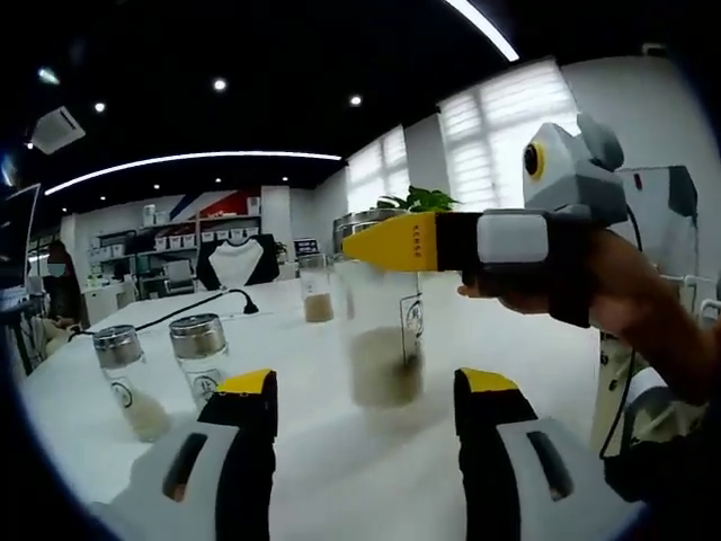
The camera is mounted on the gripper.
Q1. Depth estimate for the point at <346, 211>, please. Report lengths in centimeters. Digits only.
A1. 462

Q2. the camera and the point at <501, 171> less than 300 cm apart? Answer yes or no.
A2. Yes.

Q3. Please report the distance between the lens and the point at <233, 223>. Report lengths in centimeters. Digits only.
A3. 448

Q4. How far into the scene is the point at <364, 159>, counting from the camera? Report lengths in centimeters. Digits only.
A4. 394

